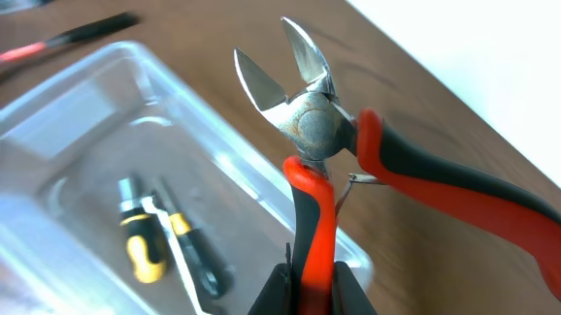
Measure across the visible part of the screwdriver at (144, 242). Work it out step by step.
Real size: about 11.3 cm
Edges: (125, 178), (156, 280)
Size in pixels = sqrt((156 - 125)^2 + (280 - 178)^2) = 107 px
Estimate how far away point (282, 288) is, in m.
0.08
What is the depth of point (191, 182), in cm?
35.9
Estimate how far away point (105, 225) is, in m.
0.33
